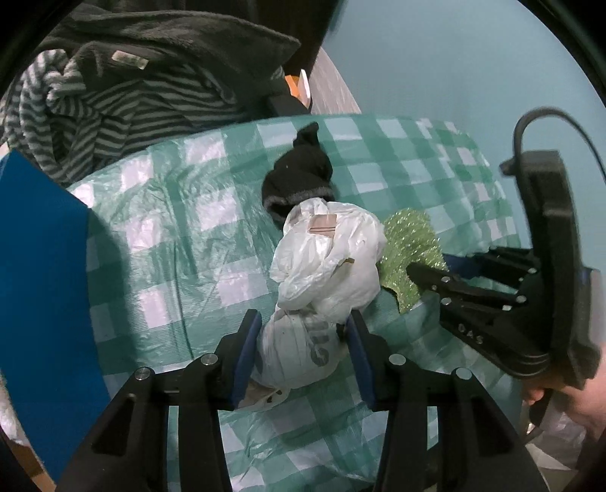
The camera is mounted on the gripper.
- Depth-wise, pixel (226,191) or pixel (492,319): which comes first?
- Pixel (492,319)
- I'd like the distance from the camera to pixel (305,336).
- 10.5 cm
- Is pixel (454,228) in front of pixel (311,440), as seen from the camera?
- No
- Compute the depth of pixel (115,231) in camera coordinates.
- 14.7 cm
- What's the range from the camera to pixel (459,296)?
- 12.9 cm
